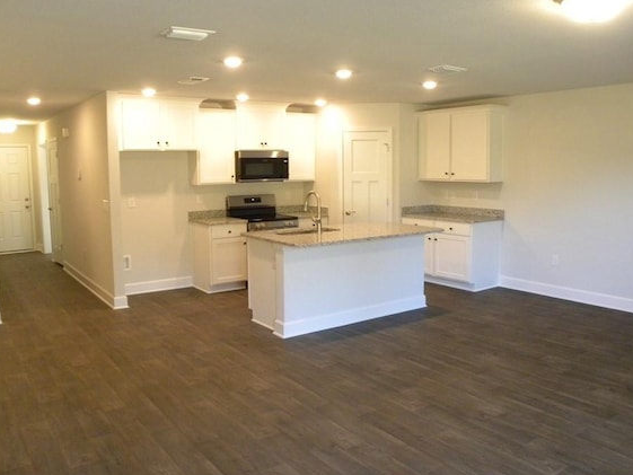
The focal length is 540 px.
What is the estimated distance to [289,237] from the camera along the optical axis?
16.8 feet

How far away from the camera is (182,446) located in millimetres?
3093

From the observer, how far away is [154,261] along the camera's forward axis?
272 inches

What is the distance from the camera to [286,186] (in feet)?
26.1

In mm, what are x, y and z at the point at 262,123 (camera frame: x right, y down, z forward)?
(-716, -1505, 7133)

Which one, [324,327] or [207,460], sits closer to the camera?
[207,460]

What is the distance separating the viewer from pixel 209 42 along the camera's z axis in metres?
3.49

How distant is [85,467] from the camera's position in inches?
113

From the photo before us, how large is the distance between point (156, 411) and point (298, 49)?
2.61 m

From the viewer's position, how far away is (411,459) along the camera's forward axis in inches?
117

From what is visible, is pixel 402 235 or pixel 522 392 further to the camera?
pixel 402 235

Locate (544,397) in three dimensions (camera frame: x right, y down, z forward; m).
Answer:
(1.54, 1.08, 3.74)

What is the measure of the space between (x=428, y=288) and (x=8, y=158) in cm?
802

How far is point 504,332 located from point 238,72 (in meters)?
3.40

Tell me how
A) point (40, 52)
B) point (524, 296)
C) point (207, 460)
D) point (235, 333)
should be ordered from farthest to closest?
point (524, 296) > point (235, 333) > point (40, 52) > point (207, 460)

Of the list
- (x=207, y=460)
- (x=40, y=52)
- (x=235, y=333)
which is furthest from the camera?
(x=235, y=333)

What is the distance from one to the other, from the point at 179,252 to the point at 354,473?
15.7 feet

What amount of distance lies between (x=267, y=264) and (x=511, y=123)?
363 cm

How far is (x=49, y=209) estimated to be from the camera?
31.7 feet

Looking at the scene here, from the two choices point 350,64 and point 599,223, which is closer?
point 350,64

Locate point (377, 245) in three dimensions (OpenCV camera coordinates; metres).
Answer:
(0.62, 0.08, 5.56)

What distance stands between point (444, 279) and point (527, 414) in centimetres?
366

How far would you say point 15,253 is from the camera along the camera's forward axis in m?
9.97
